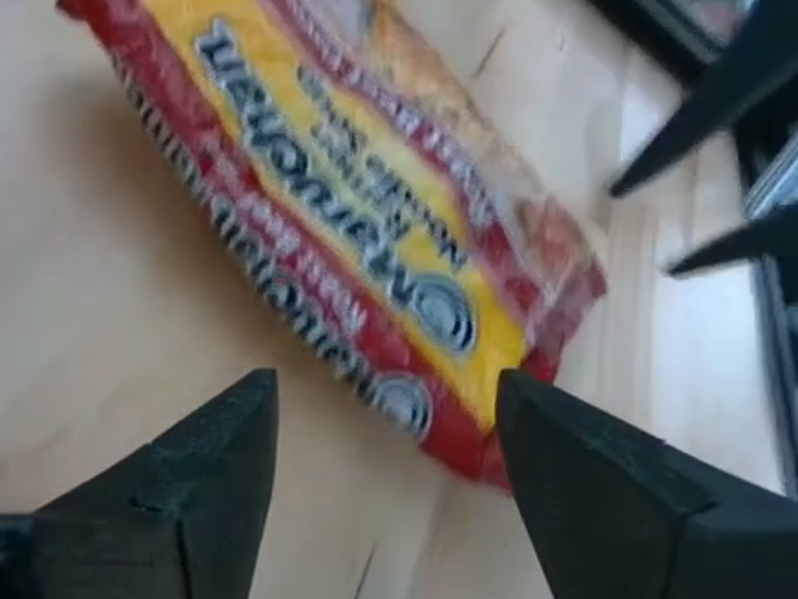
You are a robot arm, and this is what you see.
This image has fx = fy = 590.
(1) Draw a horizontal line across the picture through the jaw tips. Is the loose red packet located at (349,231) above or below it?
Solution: In the picture, the loose red packet located at (349,231) is above the jaw tips.
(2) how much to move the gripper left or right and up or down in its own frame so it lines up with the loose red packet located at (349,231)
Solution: Move 7 mm left and 21 mm up.
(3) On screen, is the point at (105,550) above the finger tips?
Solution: No.
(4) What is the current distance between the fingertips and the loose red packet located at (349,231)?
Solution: 43 mm away.
